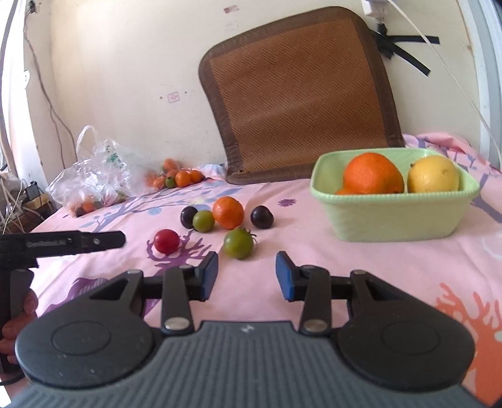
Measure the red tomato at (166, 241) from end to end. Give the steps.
Real size ≈ 3.1 cm
Edge pixels: (154, 236), (179, 247)
Size in the image = sqrt((179 - 154)^2 + (247 - 236)^2) = 27 px
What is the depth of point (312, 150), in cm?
46.5
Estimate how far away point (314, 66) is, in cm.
39.4
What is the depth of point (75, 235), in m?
0.155
